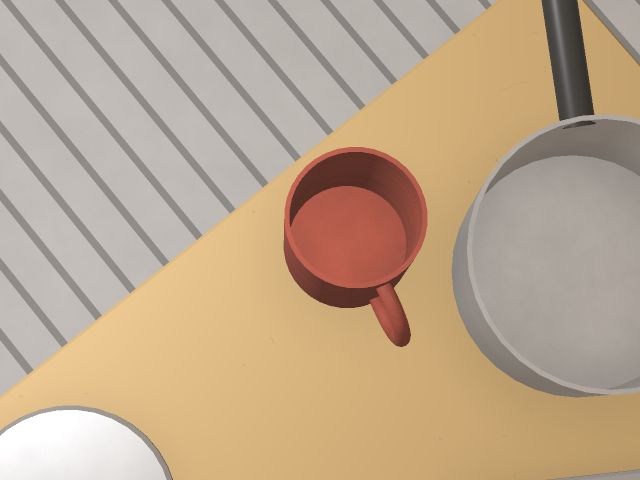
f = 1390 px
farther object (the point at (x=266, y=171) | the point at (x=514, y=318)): The point at (x=266, y=171).
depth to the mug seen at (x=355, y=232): 0.92 meters.
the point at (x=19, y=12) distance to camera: 1.58 meters.
